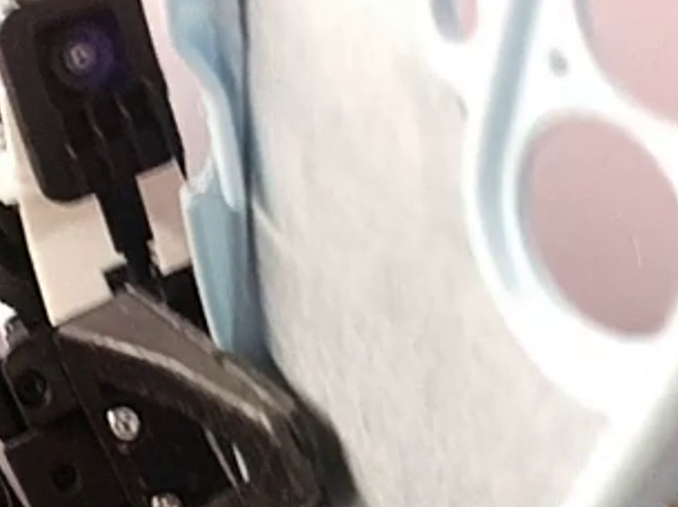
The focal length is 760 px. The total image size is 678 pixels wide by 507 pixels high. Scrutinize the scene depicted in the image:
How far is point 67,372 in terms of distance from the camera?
157 millimetres

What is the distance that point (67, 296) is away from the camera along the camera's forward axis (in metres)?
0.162

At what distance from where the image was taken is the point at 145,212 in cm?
17.5

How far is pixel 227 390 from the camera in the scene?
0.122 meters

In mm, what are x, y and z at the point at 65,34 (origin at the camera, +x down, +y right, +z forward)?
(-50, -62, 161)

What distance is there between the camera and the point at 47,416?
0.527 ft

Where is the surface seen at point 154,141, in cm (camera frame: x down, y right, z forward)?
(-2.7, -4.4, 17.7)

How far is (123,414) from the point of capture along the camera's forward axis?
0.150 meters

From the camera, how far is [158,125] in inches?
6.97

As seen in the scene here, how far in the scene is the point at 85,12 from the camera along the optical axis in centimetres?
16.3

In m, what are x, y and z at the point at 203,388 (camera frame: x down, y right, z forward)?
(0.022, -0.023, 0.125)

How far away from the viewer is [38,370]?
16.2cm
